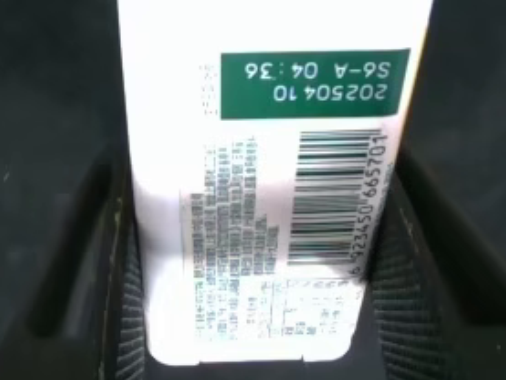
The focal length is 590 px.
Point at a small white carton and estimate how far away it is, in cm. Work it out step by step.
Position in the image: (273, 116)
Opposite edges: (128, 124), (402, 124)
Apparent size = 402 − 128 = 274 px
Physical size ≈ 4.1 cm
Distance from the camera = focal length × physical size / apparent size = 590 × 4.1 / 274 = 8.8 cm
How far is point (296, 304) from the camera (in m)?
0.11
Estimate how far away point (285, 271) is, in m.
0.10
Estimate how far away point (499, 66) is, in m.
0.14
